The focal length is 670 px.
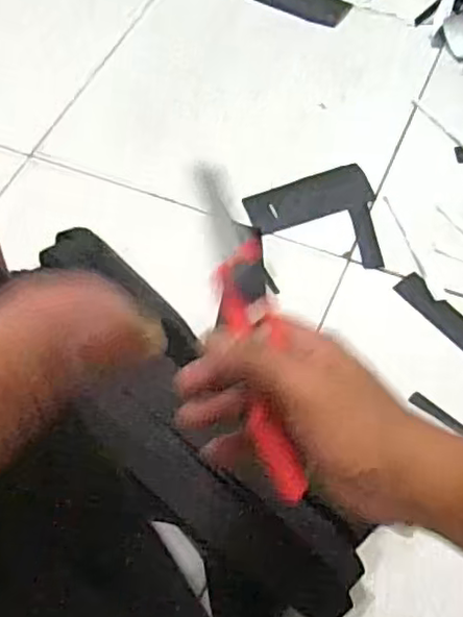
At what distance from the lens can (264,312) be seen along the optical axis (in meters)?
0.344

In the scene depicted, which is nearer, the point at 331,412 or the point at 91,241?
the point at 331,412

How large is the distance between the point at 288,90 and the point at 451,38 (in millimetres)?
216

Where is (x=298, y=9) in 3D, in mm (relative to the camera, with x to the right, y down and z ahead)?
(92, -405, 910)

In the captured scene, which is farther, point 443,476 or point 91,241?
point 91,241

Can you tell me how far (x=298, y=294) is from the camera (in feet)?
2.230

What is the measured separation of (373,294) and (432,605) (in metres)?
0.292

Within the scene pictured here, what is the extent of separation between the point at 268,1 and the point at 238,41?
3.65 inches

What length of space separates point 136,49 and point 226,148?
0.683ft

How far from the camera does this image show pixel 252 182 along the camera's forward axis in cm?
75.8

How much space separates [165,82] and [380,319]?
415mm

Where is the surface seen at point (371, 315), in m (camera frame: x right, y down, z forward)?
(0.140, 0.007, 0.658)

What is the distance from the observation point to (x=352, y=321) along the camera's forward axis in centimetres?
65.9

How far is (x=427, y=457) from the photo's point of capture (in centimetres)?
29.3

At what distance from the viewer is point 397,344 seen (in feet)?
2.093

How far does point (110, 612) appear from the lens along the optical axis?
51.6 centimetres

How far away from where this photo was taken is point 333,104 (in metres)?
0.813

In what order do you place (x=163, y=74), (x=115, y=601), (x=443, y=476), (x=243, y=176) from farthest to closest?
1. (x=163, y=74)
2. (x=243, y=176)
3. (x=115, y=601)
4. (x=443, y=476)

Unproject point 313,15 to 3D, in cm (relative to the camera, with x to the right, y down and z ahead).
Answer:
(11.1, -39.5, 90.4)

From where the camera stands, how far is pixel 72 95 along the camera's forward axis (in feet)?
2.806

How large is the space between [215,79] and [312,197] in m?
0.222

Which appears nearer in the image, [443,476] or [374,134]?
[443,476]

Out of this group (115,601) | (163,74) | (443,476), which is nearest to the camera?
(443,476)
